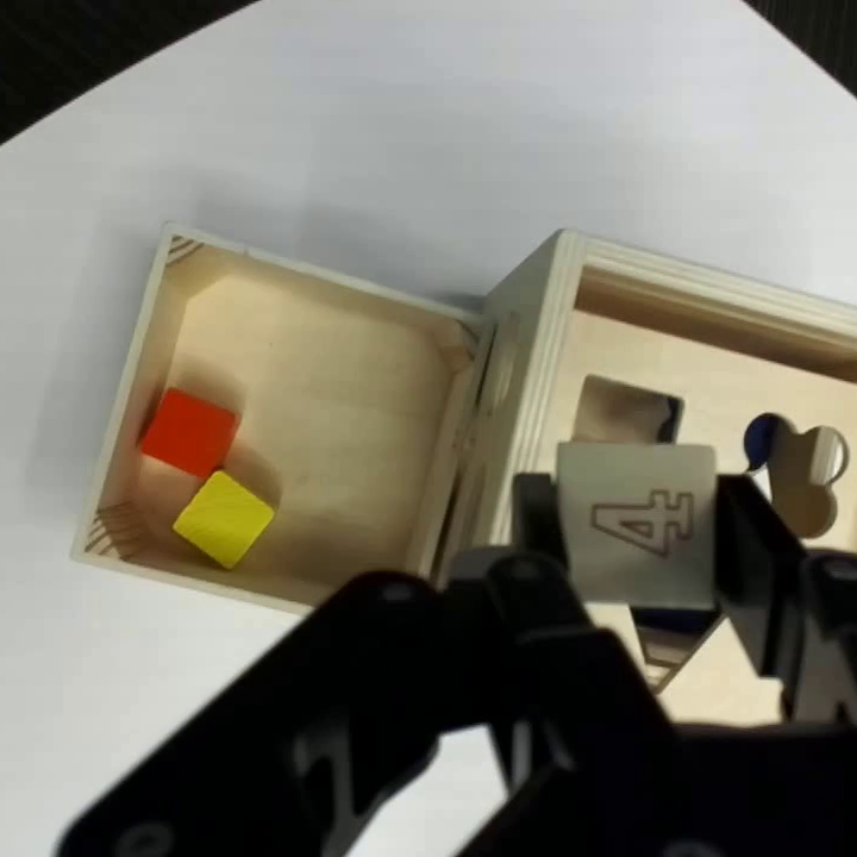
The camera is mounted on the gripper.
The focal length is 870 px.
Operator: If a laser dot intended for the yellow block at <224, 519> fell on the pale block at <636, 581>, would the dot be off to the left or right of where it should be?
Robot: Right.
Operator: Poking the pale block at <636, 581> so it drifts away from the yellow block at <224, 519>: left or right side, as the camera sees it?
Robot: Left.
